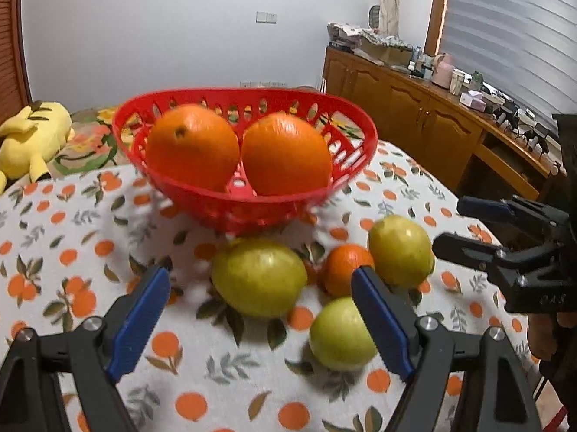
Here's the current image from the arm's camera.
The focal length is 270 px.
**Question:** If the picture were reflected across its vertical centre line, is the green fruit @ [260, 277] then to the left or right of the yellow plush toy?
**Answer:** Left.

**Question:** Sliding a ruler held flat across the picture from its top edge downward, which of the yellow plush toy or the green fruit @ [260, 277] does the ruler reach first?
**Answer:** The yellow plush toy.

**Question:** Would sliding the green fruit @ [260, 277] a little rightward in the image bring it nearer to the yellow plush toy?
**Answer:** No.

**Question:** Someone says the green fruit @ [260, 277] is farther from the camera than the yellow plush toy. Are they right?
**Answer:** No.

**Question:** If the photo is rotated 90 degrees clockwise, which ends up farther left: the yellow plush toy or the green fruit @ [260, 277]?
**Answer:** The green fruit.

**Question:** Which would a lidar pulse from the camera bounce back from sooner: the yellow plush toy or the green fruit @ [260, 277]?
**Answer:** The green fruit.

